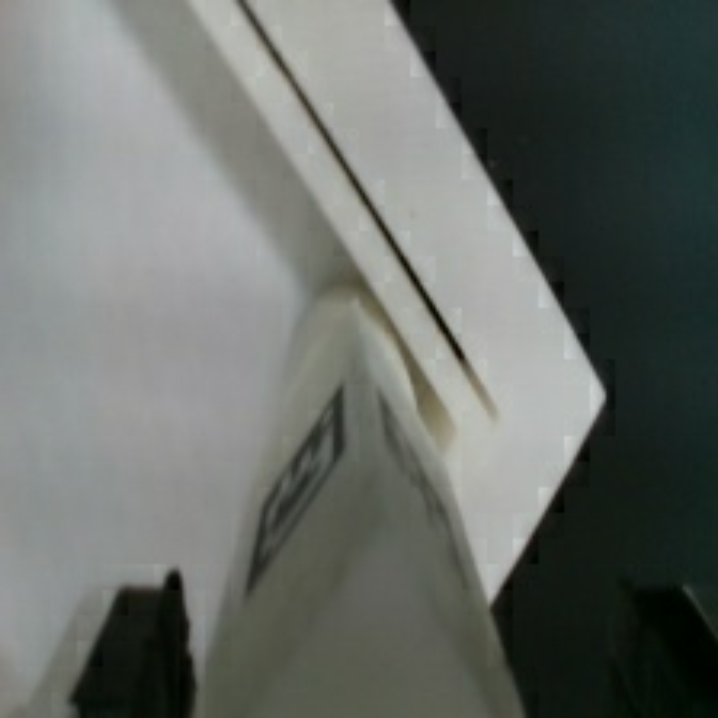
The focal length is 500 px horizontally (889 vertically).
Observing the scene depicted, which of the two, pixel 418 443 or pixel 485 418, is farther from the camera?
pixel 485 418

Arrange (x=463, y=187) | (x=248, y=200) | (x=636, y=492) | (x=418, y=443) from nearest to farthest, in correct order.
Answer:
(x=418, y=443)
(x=463, y=187)
(x=248, y=200)
(x=636, y=492)

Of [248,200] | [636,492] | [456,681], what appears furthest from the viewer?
[636,492]

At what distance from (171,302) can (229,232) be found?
0.064 feet

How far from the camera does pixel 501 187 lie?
0.147 m

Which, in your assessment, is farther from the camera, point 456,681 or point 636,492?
point 636,492

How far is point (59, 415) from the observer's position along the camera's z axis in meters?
0.141

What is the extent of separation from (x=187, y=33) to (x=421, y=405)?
80 mm

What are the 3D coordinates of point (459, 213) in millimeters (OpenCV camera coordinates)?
(22, -18, 118)

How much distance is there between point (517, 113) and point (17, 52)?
0.431 ft

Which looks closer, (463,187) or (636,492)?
(463,187)

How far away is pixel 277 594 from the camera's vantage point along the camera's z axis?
0.065 metres

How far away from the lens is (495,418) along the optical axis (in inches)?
5.03

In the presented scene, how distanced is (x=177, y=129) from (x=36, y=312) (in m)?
0.047

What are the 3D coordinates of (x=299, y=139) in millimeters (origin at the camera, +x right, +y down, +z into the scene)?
(-14, -27, 112)

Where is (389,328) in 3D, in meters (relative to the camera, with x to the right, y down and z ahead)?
(0.006, -0.003, 0.125)

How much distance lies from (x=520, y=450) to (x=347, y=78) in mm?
67

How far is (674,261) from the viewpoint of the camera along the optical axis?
0.516 feet

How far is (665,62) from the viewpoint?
147mm

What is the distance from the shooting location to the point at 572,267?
0.154 meters

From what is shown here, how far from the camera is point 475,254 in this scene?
0.121 m

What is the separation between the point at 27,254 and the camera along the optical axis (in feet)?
0.439

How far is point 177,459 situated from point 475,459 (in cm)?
8.5
